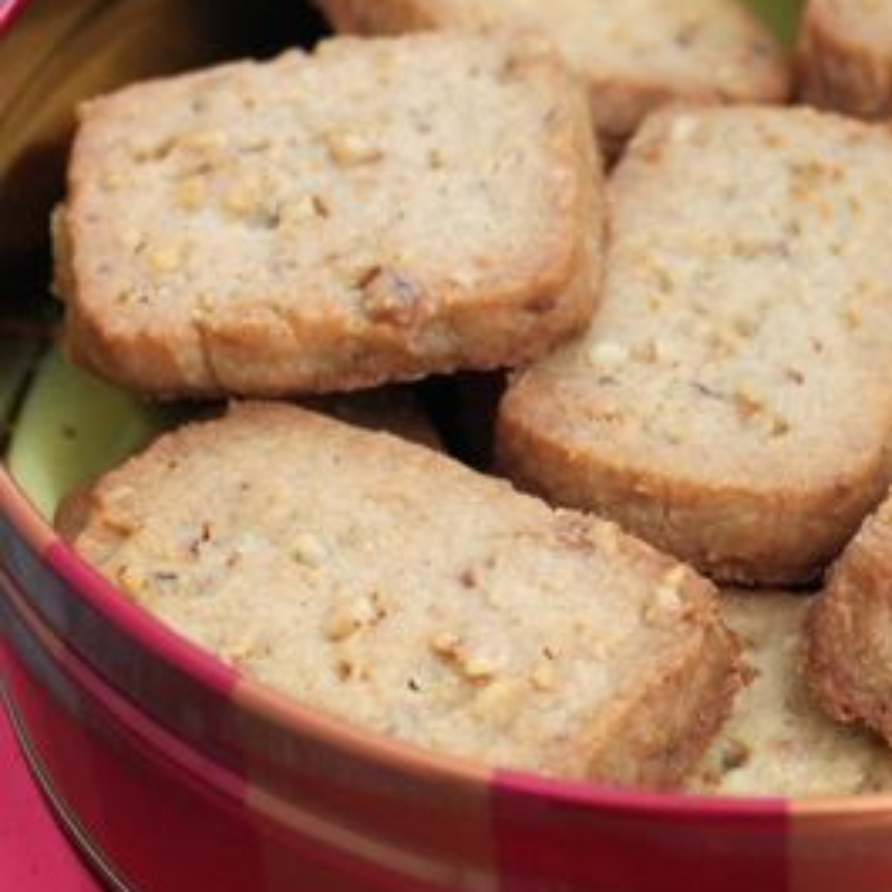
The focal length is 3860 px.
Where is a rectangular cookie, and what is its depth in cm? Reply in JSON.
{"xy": [419, 594], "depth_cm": 35.7}
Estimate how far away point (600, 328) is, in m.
0.385
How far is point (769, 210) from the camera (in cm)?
39.9
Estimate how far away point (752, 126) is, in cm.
40.9
